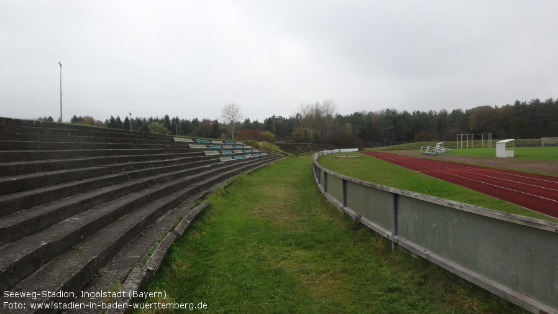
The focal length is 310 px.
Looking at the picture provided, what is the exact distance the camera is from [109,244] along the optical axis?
12.9ft

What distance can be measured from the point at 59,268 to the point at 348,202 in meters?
5.33

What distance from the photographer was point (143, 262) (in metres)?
3.87

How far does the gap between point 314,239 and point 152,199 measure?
367 cm

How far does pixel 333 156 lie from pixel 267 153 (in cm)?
872

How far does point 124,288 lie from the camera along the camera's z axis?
3.11 m

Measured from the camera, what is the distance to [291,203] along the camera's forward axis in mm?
9695

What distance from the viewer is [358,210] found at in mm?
6293

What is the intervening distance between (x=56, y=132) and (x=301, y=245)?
25.0 ft

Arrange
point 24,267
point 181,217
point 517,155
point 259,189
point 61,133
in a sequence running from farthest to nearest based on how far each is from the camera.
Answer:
point 517,155
point 259,189
point 61,133
point 181,217
point 24,267

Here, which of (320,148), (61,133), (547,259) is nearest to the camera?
(547,259)

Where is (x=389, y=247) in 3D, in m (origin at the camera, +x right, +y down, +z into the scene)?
(1.72, 1.40, 4.89)

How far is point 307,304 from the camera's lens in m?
3.46

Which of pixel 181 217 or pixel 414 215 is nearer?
pixel 414 215

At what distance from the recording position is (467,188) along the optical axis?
1170cm

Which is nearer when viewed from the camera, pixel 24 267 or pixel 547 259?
pixel 547 259

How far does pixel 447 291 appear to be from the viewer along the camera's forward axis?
11.2 feet

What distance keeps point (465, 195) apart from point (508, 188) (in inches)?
123

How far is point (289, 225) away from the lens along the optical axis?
23.0 ft

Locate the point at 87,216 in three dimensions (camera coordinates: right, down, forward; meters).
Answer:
(-2.82, 0.87, 4.63)

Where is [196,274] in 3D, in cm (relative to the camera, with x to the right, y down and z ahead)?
(-112, 159, 426)

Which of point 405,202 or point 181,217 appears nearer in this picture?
point 405,202

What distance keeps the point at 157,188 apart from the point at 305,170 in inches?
554
